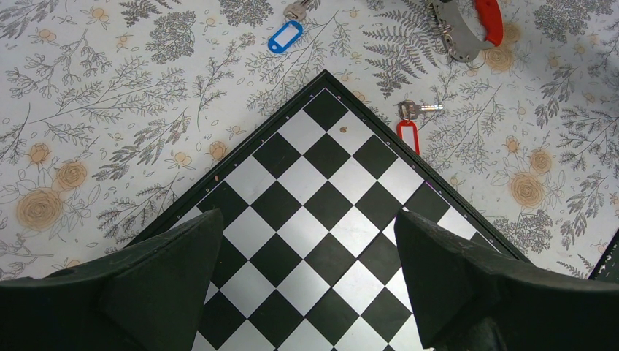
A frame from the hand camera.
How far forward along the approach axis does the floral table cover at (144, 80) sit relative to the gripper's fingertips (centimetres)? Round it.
about 21 cm
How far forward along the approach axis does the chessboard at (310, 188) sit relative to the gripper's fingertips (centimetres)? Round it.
about 11 cm
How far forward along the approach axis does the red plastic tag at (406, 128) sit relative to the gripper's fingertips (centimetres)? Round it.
about 19 cm
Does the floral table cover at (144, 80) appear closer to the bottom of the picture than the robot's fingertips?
no
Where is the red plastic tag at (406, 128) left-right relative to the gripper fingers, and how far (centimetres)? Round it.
right 11 cm
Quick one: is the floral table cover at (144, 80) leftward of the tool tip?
yes
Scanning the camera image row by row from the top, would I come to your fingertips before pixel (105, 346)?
yes
